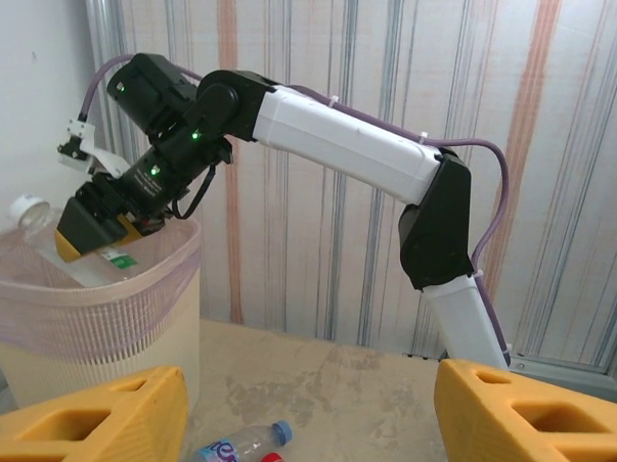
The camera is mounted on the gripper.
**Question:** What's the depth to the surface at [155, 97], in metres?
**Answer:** 0.403 m.

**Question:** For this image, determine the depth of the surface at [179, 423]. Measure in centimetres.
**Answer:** 9.0 cm.

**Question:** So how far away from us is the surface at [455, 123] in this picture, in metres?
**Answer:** 0.690 m.

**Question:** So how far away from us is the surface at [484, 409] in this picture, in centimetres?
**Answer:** 6.9 cm.

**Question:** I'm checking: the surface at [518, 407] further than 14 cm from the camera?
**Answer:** No.

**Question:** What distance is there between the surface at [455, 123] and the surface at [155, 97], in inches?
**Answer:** 19.8 in.

